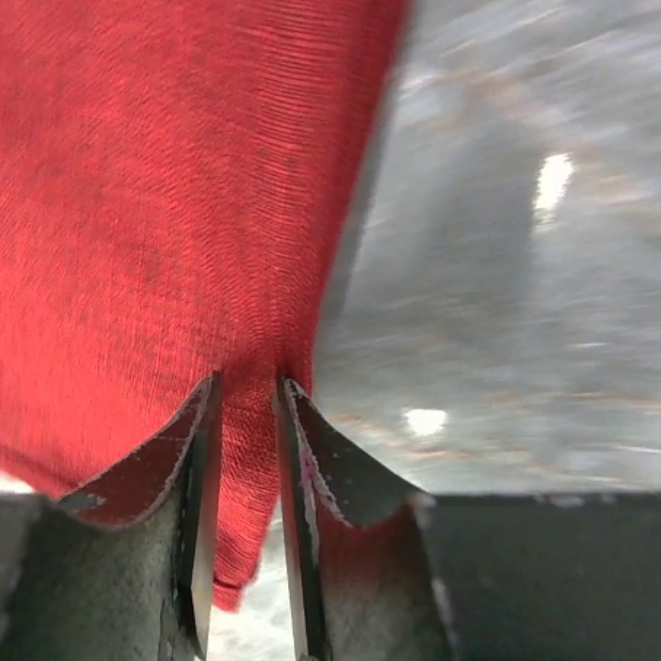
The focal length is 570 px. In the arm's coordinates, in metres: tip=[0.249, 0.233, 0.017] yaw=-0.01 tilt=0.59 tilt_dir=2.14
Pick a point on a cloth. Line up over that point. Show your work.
Cloth: at (76, 172)
Where the gripper would land: (255, 384)
Offset right in the picture ~ -0.052 m
Offset up in the picture ~ 0.053 m
Picture right, in the arm's axes = (cos(yaw), sin(yaw)) = (cos(-0.01), sin(-0.01)) = (1.000, -0.010)
Picture up, in the arm's axes = (-sin(yaw), cos(yaw)) = (0.010, 1.000)
Move = offset right * picture right + offset up * picture up = -0.052 * (1.000, -0.010) + 0.053 * (0.010, 1.000) = (-0.051, 0.054) m
Goal = tip + move = (0.249, 0.233) + (-0.051, 0.054) = (0.198, 0.287) m
Length of the move = sqrt((-0.051)**2 + 0.054**2) = 0.074 m
Lined up before moving (within 0.02 m)? 0.074 >= 0.02, so no
